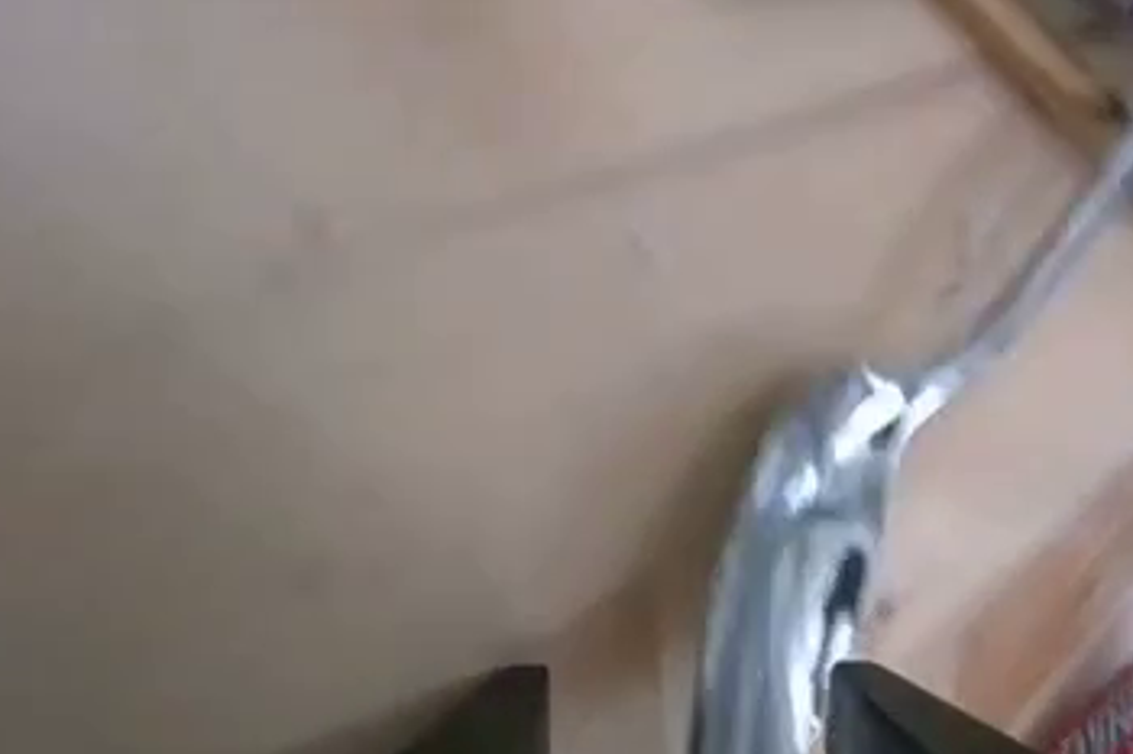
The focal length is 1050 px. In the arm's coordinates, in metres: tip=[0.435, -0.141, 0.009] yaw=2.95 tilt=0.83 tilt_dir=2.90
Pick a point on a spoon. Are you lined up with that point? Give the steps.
Spoon: at (801, 558)
Where the gripper would land if it went straight down: (599, 665)
Error right in the picture ≈ 0.020 m
Error up in the picture ≈ 0.011 m
Picture right, in the arm's axes = (cos(yaw), sin(yaw)) = (cos(2.95), sin(2.95)) = (-0.982, 0.190)
Picture up, in the arm's axes = (-sin(yaw), cos(yaw)) = (-0.190, -0.982)
Move = error right × picture right + error up × picture up = 0.020 × (-0.982, 0.190) + 0.011 × (-0.190, -0.982) = (-0.022, -0.007) m
Goal = tip + move = (0.435, -0.141) + (-0.022, -0.007) = (0.413, -0.148) m
Length of the move = √((-0.022)² + (-0.007)²) = 0.023 m
Lined up (within 0.02 m)? 0.023 ≥ 0.02, so no
